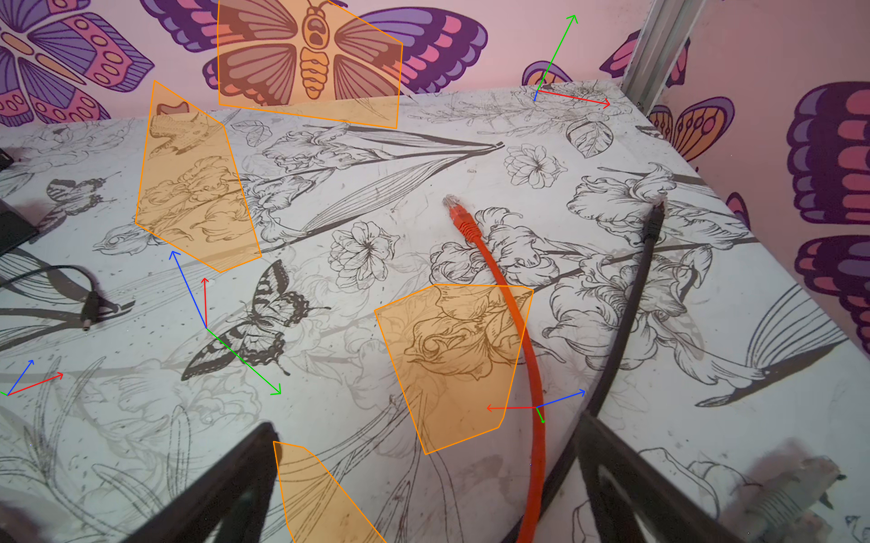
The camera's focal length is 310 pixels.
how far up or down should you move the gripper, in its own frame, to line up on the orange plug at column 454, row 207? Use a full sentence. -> Looking through the wrist camera, the vertical separation between the gripper's forward line and the orange plug at column 454, row 207 is 1.4 centimeters up.
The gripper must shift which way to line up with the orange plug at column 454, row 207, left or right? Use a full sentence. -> To grasp the orange plug at column 454, row 207, the jaws have to slide right.
